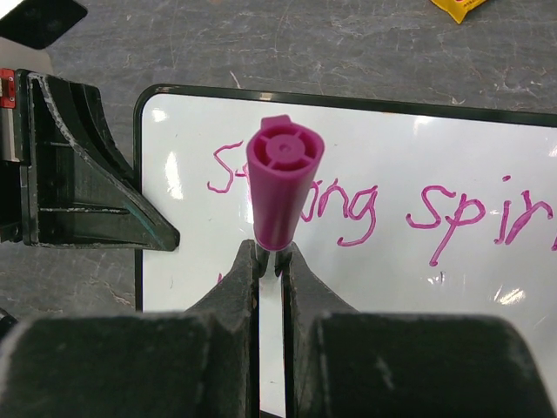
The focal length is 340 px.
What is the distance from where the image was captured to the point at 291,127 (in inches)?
2.37

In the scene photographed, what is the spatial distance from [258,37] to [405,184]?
1.041 feet

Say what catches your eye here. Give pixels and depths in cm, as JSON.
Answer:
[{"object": "marker", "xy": [280, 186], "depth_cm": 6.3}]

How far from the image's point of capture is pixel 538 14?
34.8 centimetres

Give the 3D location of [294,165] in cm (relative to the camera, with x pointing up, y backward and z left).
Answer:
(0.8, -6.0, -0.3)

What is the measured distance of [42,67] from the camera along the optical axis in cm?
21.1

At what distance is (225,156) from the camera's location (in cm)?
19.9

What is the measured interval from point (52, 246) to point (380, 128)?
0.200 meters

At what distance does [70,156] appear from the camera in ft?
0.664

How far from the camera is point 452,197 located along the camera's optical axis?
6.52 inches

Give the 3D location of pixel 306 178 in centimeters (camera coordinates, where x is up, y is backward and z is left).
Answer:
(0.6, -6.2, -0.5)

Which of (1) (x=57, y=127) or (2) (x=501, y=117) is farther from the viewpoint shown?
(1) (x=57, y=127)

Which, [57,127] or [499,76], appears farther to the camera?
[499,76]

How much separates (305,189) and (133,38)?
48.5cm

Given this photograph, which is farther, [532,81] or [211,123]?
[532,81]

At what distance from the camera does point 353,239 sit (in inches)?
7.29

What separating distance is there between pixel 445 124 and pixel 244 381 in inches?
5.72

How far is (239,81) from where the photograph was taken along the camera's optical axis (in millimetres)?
385
